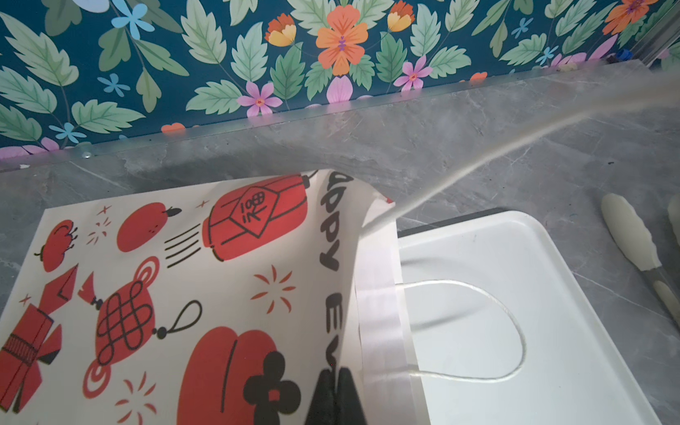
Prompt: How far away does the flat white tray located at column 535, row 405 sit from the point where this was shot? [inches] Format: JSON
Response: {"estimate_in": 10.1}

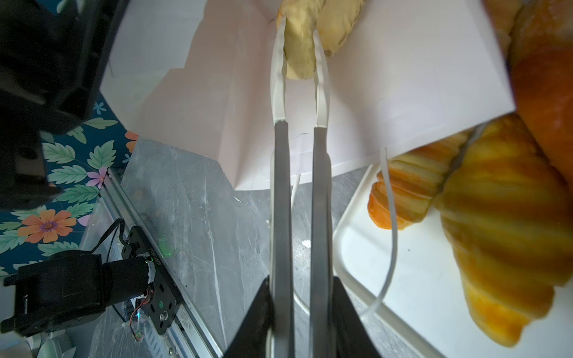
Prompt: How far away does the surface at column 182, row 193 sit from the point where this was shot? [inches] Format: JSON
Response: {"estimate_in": 14.5}

